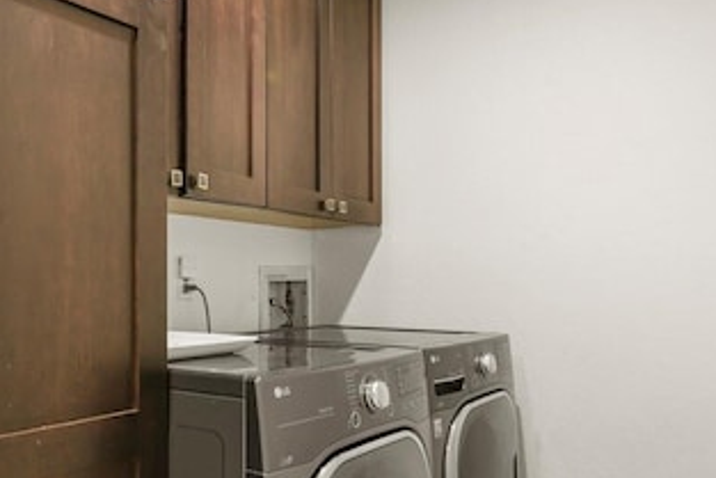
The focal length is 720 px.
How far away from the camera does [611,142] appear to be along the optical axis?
2518mm

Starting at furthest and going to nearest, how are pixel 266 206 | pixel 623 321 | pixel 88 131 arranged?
pixel 623 321 → pixel 266 206 → pixel 88 131

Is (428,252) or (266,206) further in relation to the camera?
(428,252)

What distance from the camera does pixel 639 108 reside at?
2491 millimetres

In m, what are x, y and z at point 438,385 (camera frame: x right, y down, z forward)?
(0.20, 0.39, 1.93)

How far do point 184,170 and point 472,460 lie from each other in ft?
3.69

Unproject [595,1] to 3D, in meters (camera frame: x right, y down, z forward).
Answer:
(0.73, -0.75, 2.57)

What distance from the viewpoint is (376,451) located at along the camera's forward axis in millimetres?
1506

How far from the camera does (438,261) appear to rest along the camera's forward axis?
9.02 ft

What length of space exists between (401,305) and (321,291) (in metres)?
0.34

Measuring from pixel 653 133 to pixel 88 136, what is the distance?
184 cm

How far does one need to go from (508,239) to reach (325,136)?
29.1 inches

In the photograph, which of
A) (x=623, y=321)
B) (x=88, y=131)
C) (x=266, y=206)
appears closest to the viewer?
(x=88, y=131)

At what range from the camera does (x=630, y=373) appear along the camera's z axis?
96.8 inches

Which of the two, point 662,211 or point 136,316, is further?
point 662,211

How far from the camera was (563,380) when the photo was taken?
254 cm

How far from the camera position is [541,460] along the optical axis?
2.56 m

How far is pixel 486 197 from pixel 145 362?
5.40ft

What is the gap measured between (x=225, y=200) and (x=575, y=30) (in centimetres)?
137

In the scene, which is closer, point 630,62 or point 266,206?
point 266,206

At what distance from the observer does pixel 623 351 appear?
2.47 m

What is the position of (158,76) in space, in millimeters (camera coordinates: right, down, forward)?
(-398, -322, 1405)

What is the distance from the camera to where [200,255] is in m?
2.28
